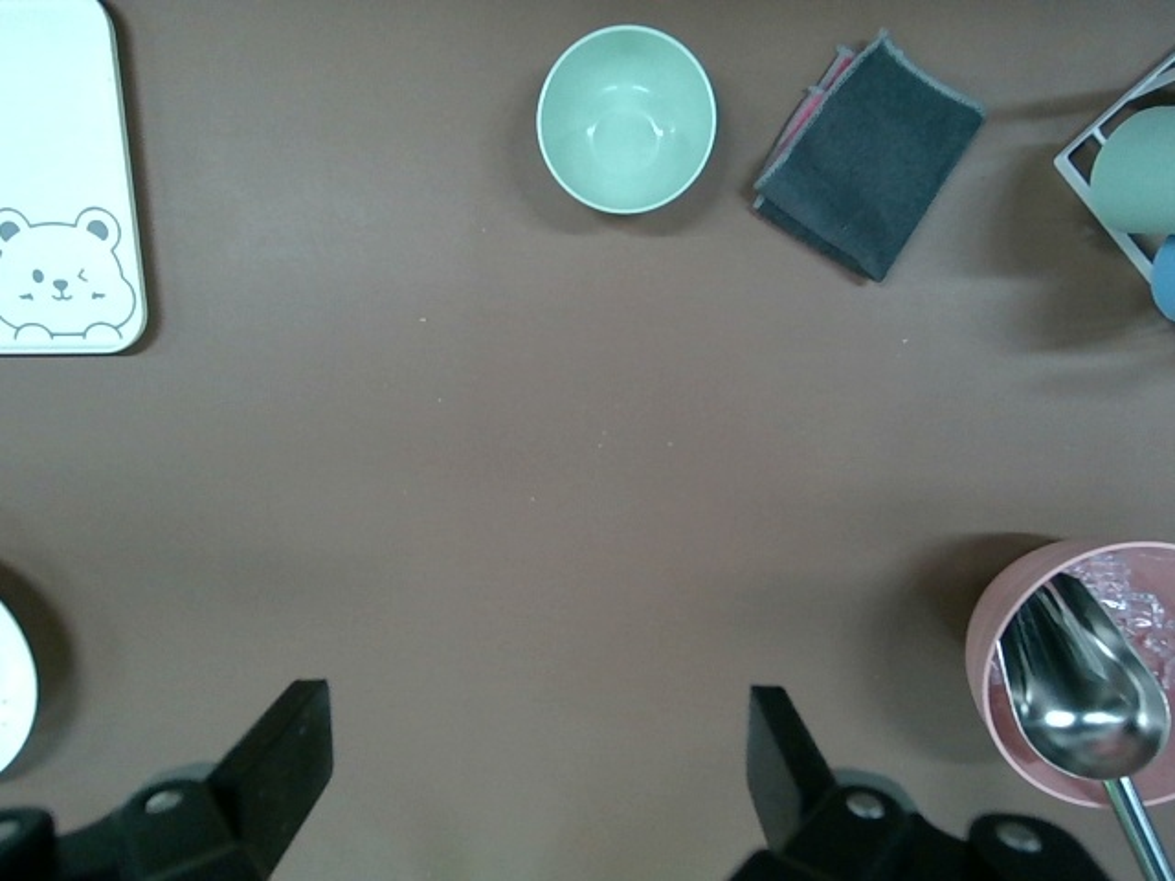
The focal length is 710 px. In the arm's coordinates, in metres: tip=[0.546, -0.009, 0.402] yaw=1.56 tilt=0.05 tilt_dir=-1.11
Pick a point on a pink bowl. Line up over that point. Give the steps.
Pink bowl: at (1062, 558)
Where the gripper would land: (595, 449)
Error right in the picture ~ 0.315 m
Error up in the picture ~ -0.064 m
Picture right, in the arm's axes = (cos(yaw), sin(yaw)) = (cos(1.56), sin(1.56)) = (0.011, 1.000)
Picture up, in the arm's axes = (-sin(yaw), cos(yaw)) = (-1.000, 0.011)
Move = error right * picture right + error up * picture up = 0.315 * (0.011, 1.000) + (-0.064) * (-1.000, 0.011) = (0.067, 0.314) m
New position = tip + move = (0.546, -0.009) + (0.067, 0.314) = (0.613, 0.305) m
Length of the move = sqrt(0.067**2 + 0.314**2) = 0.321 m
Lined up to begin with (within 0.02 m)? 0.321 >= 0.02, so no
